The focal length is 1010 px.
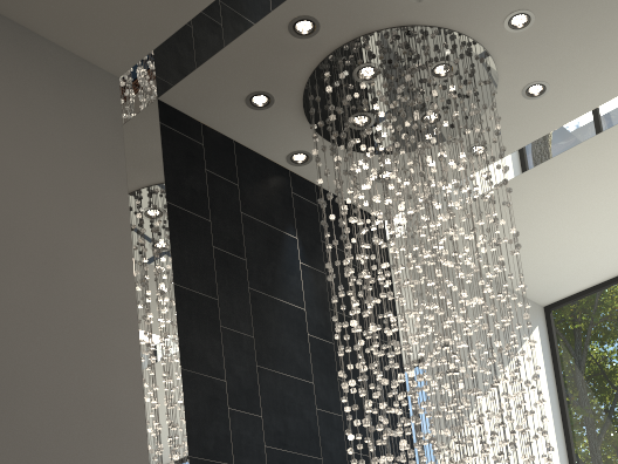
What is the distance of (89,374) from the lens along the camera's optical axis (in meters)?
5.73

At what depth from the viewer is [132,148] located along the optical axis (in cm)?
679

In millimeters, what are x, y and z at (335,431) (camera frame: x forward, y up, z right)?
(7128, -1357, 171)

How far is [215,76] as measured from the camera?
7043 millimetres

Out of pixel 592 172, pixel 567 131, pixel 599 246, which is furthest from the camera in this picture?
pixel 599 246

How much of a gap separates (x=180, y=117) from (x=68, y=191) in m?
1.28

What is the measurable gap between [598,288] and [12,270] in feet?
20.5

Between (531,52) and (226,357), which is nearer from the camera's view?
(226,357)

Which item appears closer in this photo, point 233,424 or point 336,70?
point 233,424

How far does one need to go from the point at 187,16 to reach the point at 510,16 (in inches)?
76.2

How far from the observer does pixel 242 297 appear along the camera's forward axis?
6.99m

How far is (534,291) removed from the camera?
33.3ft

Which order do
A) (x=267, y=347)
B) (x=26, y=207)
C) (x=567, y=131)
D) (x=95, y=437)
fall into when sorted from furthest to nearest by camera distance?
(x=567, y=131) → (x=267, y=347) → (x=26, y=207) → (x=95, y=437)

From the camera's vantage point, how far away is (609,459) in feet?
30.8

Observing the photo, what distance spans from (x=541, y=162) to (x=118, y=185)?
11.0 ft

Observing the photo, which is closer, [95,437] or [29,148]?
[95,437]

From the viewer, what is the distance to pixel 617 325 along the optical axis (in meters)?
9.85

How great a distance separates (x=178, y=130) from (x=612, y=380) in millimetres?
4908

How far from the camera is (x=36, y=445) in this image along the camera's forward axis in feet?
17.3

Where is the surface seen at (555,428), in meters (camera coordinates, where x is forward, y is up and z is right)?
(9.71, -1.82, 2.40)

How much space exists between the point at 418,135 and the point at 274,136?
106 centimetres

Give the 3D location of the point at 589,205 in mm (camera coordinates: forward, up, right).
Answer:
(8807, 229, 2345)

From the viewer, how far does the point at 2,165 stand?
234 inches
